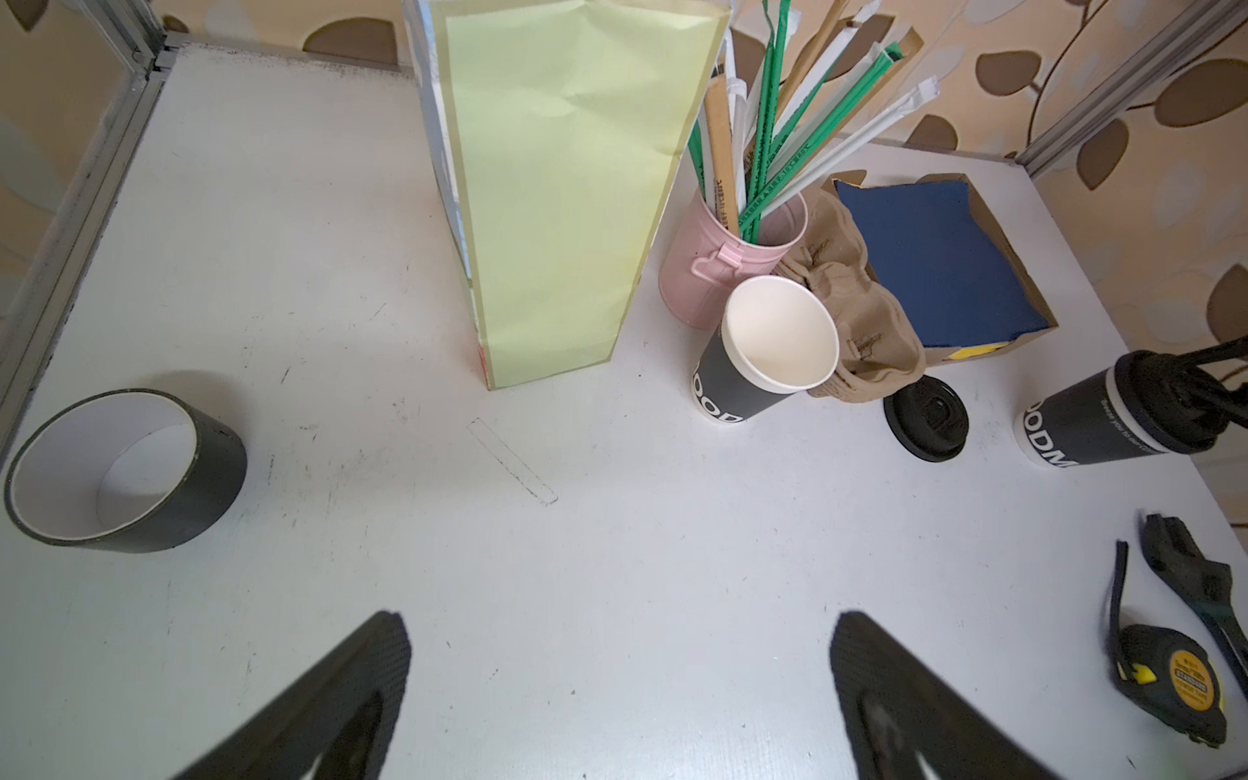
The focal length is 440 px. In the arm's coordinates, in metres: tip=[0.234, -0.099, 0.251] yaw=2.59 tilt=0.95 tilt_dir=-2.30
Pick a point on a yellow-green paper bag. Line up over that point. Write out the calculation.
Yellow-green paper bag: at (561, 190)
Where the gripper would land: (536, 628)
Offset right in the picture ~ -0.016 m, ignoring height (the point only appears right of the landing spot because of the viewpoint)
Offset up in the picture ~ 0.172 m
Picture right, in the arm's axes = (cos(yaw), sin(yaw)) = (cos(2.59), sin(2.59)) = (-0.852, 0.524)
Picture up, in the arm's axes = (-sin(yaw), cos(yaw)) = (-0.524, -0.852)
Move = offset right * picture right + offset up * picture up = -0.016 * (-0.852, 0.524) + 0.172 * (-0.524, -0.852) = (-0.076, -0.155) m
Goal = tip + move = (0.234, -0.099) + (-0.076, -0.155) = (0.158, -0.254) m
Length of the move = sqrt((-0.076)**2 + (-0.155)**2) = 0.173 m
Lined up to begin with (within 0.02 m)? 0.173 >= 0.02, so no
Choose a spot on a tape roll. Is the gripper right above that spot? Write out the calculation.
Tape roll: at (127, 465)
Where the gripper would land: (536, 628)
Offset right in the picture ~ -0.277 m
Offset up in the picture ~ 0.095 m
Picture right, in the arm's axes = (cos(yaw), sin(yaw)) = (cos(2.59), sin(2.59)) = (-0.852, 0.524)
Picture up, in the arm's axes = (-sin(yaw), cos(yaw)) = (-0.524, -0.852)
Move = offset right * picture right + offset up * picture up = -0.277 * (-0.852, 0.524) + 0.095 * (-0.524, -0.852) = (0.186, -0.226) m
Goal = tip + move = (0.234, -0.099) + (0.186, -0.226) = (0.420, -0.325) m
Length of the move = sqrt(0.186**2 + (-0.226)**2) = 0.293 m
Lined up (within 0.02 m)? 0.293 >= 0.02, so no
